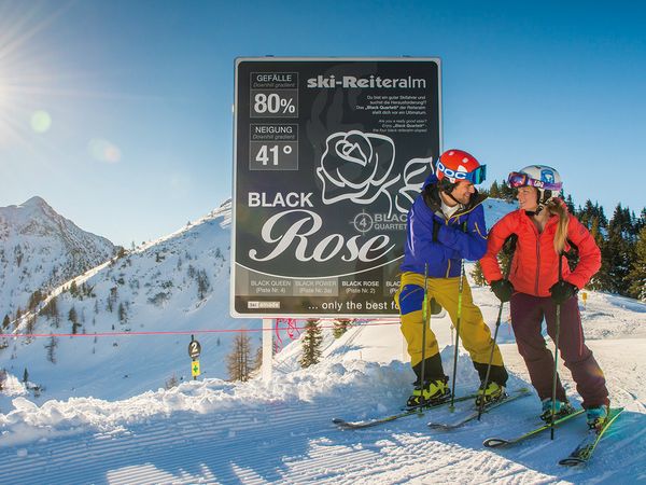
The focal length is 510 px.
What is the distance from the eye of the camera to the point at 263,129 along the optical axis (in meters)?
5.96

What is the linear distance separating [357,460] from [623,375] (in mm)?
4470

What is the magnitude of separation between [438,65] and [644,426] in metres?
4.18

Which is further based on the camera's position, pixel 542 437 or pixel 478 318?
pixel 478 318

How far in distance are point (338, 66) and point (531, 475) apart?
4634 mm

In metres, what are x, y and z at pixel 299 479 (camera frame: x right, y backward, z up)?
(-0.13, -2.86, -1.32)

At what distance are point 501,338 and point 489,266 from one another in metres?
21.2

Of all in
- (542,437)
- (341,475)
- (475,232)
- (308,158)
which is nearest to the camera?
(341,475)

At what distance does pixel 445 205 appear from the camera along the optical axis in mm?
4273

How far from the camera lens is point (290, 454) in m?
3.25

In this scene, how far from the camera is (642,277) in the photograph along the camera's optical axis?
37062mm

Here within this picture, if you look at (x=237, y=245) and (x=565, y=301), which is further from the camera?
(x=237, y=245)

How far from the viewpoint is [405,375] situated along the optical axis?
506 cm

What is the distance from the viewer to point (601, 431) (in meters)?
3.45

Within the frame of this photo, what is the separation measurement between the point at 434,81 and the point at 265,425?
4.24 metres

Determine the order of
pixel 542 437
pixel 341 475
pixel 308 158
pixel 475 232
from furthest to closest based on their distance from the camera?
1. pixel 308 158
2. pixel 475 232
3. pixel 542 437
4. pixel 341 475

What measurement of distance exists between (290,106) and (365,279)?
7.23 ft

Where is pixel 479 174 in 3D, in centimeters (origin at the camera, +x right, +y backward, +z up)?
(128, -419, 56)

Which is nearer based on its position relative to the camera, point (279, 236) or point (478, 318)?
point (478, 318)

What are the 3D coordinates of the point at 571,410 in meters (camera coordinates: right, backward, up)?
(1.92, -3.96, -1.30)

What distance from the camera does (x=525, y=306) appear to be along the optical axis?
3.98 m

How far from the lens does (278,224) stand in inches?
233

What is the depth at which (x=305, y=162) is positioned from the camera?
5.93 m
